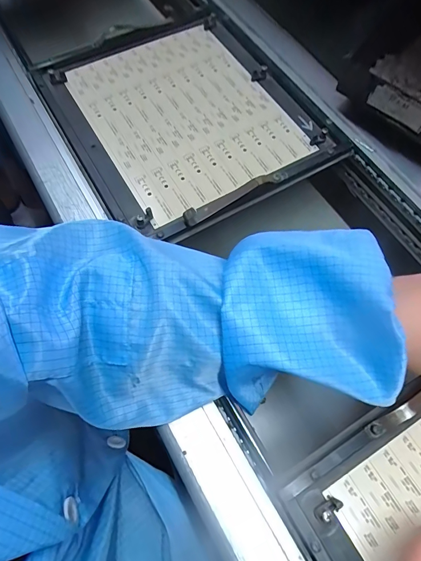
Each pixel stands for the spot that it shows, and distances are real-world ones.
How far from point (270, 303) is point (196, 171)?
21.9 centimetres

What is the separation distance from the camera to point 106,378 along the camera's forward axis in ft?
0.80

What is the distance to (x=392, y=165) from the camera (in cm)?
39.0

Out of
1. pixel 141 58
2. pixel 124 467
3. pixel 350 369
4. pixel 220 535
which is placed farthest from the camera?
pixel 141 58

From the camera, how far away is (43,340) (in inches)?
7.73

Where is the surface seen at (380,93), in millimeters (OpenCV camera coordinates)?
(173, -190, 357)

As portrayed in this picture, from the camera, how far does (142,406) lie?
26.0cm

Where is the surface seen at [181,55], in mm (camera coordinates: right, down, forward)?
(-39, -302, 470)

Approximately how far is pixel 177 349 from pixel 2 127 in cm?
74.8

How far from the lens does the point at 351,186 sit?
43.9 cm

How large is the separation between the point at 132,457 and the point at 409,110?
0.46m

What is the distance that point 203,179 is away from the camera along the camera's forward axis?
38.7 centimetres

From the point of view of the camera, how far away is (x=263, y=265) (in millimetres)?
239

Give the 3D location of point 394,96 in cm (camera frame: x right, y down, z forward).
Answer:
(18.3, -18.4, 34.9)

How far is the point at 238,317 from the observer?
0.728 feet

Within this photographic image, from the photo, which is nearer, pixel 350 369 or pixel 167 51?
pixel 350 369

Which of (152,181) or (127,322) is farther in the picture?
(152,181)

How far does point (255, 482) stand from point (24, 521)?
0.16 metres

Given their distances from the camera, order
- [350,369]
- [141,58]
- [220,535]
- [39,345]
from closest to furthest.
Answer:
[39,345]
[350,369]
[220,535]
[141,58]

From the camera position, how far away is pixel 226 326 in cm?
22.3

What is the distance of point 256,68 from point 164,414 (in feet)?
1.36

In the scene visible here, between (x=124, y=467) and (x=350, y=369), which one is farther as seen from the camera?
(x=124, y=467)

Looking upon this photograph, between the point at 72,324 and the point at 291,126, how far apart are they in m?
0.35
